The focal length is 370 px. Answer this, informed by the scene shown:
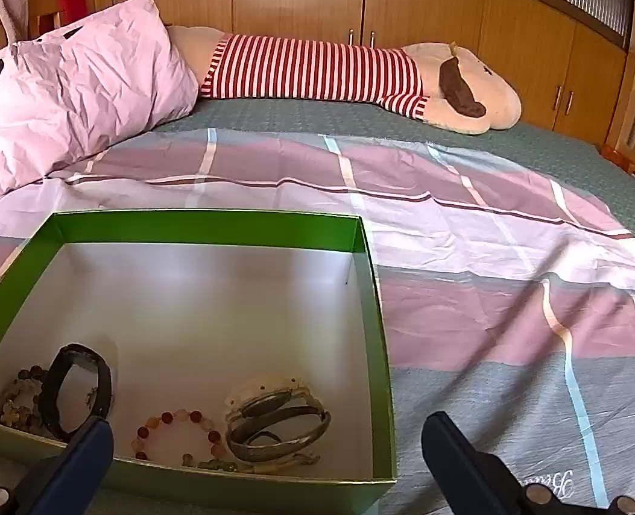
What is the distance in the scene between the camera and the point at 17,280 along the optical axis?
0.225 metres

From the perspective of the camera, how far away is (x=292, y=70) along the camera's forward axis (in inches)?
32.66

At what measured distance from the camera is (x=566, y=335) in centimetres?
30.6

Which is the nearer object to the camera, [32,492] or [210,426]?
[32,492]

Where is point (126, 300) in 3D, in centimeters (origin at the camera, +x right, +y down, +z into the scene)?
(-16.9, 3.5, 29.8)

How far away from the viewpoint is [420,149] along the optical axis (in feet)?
2.041

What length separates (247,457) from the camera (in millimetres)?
175

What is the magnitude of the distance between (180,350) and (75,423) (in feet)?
0.325

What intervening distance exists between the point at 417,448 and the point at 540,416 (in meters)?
0.116

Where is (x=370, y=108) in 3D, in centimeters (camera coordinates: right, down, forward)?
(13.9, -37.4, 87.0)

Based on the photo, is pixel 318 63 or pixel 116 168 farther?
pixel 318 63

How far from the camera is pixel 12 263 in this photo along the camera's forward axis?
219mm

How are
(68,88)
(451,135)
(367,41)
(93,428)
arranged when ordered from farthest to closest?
(367,41)
(451,135)
(68,88)
(93,428)

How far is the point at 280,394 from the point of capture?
207mm

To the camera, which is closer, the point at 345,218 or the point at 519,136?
the point at 345,218

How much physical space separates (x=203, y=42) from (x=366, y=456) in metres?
0.943

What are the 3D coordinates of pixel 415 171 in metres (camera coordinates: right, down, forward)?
(0.155, -0.136, 0.560)

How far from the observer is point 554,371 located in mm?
272

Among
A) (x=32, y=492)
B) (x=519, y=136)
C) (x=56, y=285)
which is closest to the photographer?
(x=32, y=492)

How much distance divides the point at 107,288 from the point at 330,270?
0.681 feet

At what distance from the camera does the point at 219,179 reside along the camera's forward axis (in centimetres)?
49.0

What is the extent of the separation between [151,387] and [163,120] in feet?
1.966

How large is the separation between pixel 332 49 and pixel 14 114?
73.2cm
